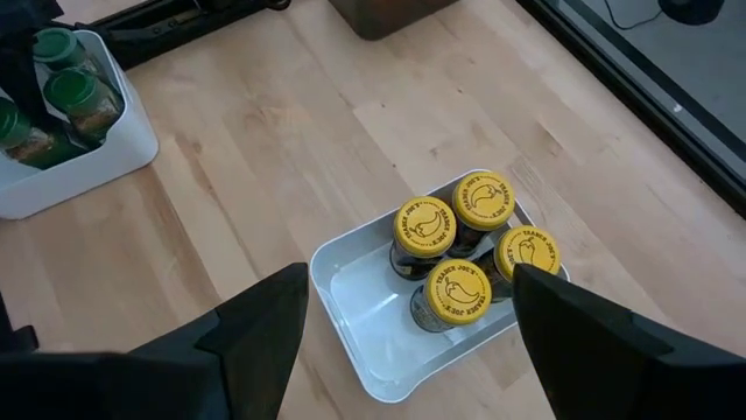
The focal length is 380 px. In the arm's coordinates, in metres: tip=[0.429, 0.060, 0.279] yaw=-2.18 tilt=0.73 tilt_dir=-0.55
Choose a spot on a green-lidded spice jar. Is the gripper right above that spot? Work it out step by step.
Green-lidded spice jar: at (40, 149)
Spot straight below the gripper: (401, 335)
Gap right in the picture ≈ -0.335 m
Gap up in the picture ≈ 0.160 m
Picture right, in the arm's axes = (cos(yaw), sin(yaw)) = (cos(-2.18), sin(-2.18)) = (-0.572, -0.820)
Picture up, in the arm's axes = (-sin(yaw), cos(yaw)) = (0.820, -0.572)
Move = gap right · picture right + gap up · picture up = -0.335 · (-0.572, -0.820) + 0.160 · (0.820, -0.572) = (0.323, 0.183) m
Target = tip + move = (0.429, 0.060) + (0.323, 0.183) = (0.752, 0.243) m
Distance to move = √(0.323² + 0.183²) = 0.371 m
Lined up (within 0.02 m)? 0.371 ≥ 0.02, so no
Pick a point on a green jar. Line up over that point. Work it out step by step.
Green jar: at (61, 53)
Spot straight below the gripper: (401, 335)
Gap right in the picture ≈ -0.310 m
Gap up in the picture ≈ 0.242 m
Picture right, in the arm's axes = (cos(yaw), sin(yaw)) = (cos(-2.18), sin(-2.18)) = (-0.572, -0.820)
Picture up, in the arm's axes = (-sin(yaw), cos(yaw)) = (0.820, -0.572)
Move = gap right · picture right + gap up · picture up = -0.310 · (-0.572, -0.820) + 0.242 · (0.820, -0.572) = (0.376, 0.116) m
Target = tip + move = (0.429, 0.060) + (0.376, 0.116) = (0.805, 0.176) m
Distance to move = √(0.376² + 0.116²) = 0.393 m
Lined up already (within 0.02 m)? 0.393 ≥ 0.02, so no
